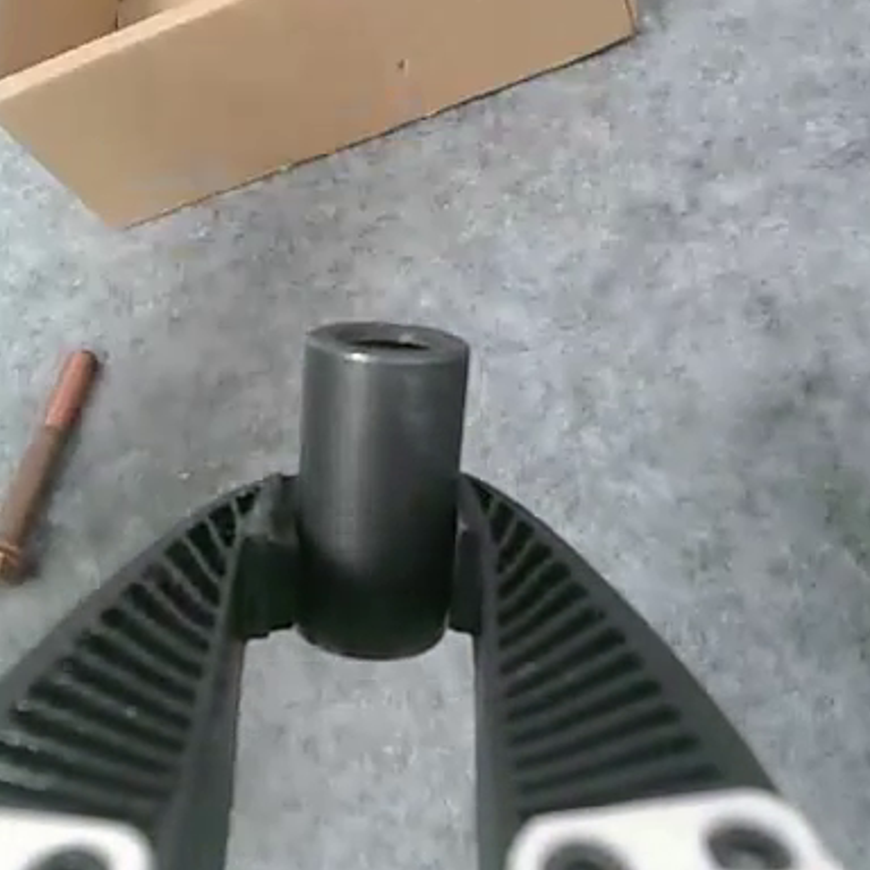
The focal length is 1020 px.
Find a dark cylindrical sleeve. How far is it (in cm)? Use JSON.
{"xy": [384, 461], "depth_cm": 11.5}
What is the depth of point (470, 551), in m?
0.12
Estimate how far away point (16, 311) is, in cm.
35.1
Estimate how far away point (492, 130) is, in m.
0.31
